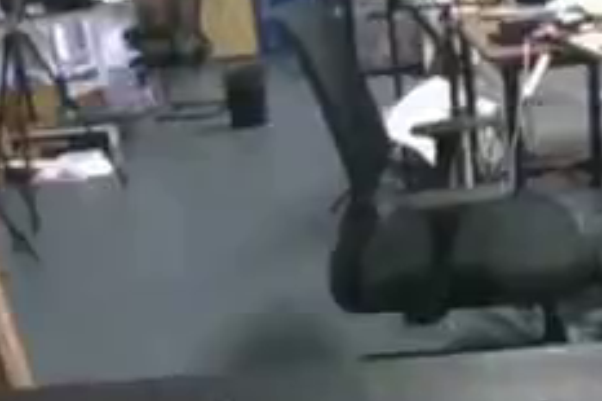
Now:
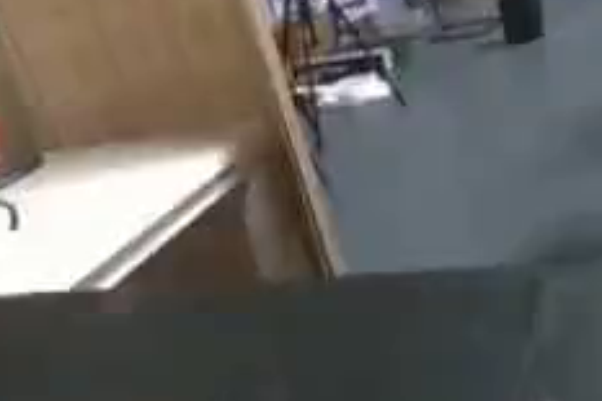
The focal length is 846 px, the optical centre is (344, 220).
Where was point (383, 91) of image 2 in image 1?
[106, 169]
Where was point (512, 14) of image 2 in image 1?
[237, 100]
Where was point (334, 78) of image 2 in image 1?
[55, 153]
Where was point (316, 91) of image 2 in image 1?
[34, 166]
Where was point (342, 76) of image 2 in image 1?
[64, 151]
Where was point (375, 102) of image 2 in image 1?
[97, 180]
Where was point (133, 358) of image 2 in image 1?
out of view
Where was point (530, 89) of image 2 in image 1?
[250, 174]
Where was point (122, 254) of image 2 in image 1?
out of view
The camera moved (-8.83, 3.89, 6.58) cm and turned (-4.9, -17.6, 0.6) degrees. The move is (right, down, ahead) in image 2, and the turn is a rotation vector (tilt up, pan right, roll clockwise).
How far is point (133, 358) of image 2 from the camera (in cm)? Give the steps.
Same point in image 1: out of view, so can't triangulate
Depth ≈ 69.7 cm
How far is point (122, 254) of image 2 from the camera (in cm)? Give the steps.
Same point in image 1: out of view, so can't triangulate
Depth ≈ 106.1 cm
